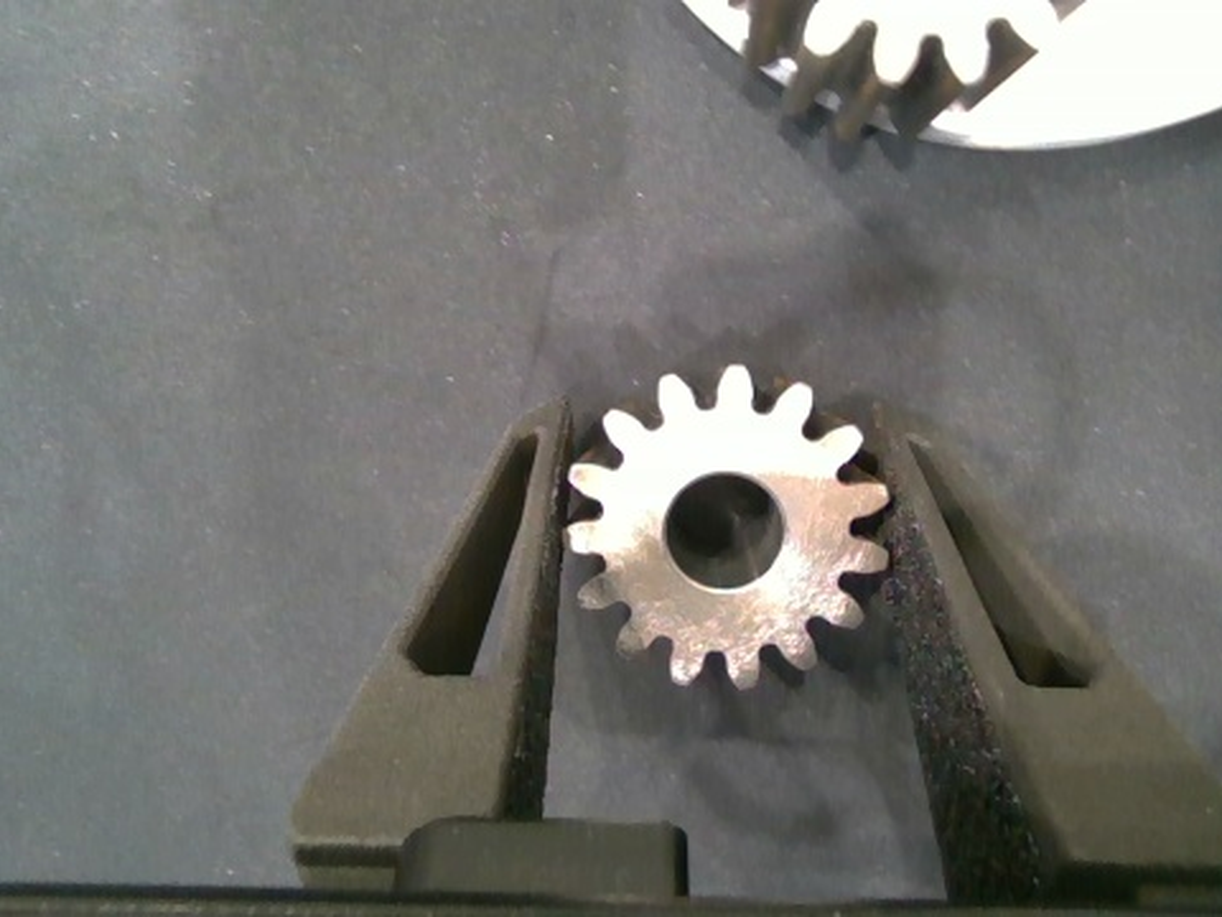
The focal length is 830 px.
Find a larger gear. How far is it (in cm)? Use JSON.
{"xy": [724, 538], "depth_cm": 12.8}
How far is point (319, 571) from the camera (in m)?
0.135
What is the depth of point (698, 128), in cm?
12.4
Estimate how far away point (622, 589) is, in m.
0.111
